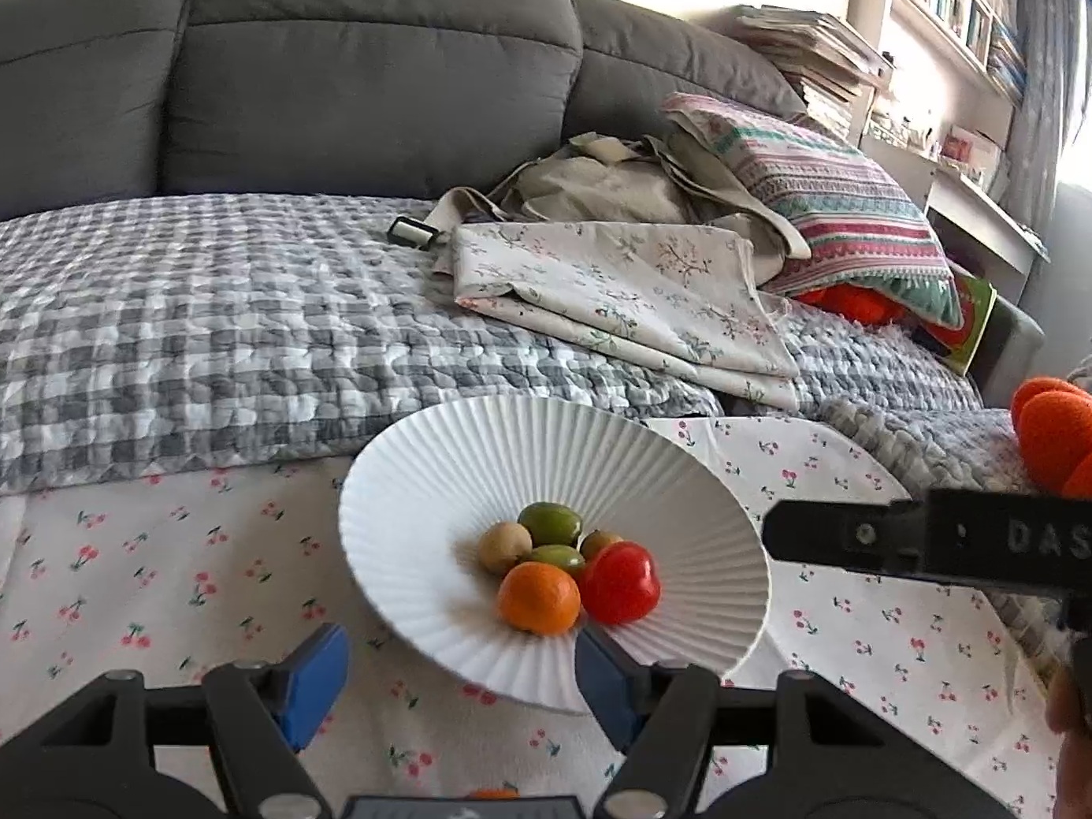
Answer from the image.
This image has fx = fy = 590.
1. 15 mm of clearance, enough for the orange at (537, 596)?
no
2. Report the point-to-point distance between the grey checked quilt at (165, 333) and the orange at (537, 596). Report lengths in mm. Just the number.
279
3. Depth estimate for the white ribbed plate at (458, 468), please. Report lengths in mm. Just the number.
328
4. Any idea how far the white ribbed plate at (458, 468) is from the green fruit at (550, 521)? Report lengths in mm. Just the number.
62
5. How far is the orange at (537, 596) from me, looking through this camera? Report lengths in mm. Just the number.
242
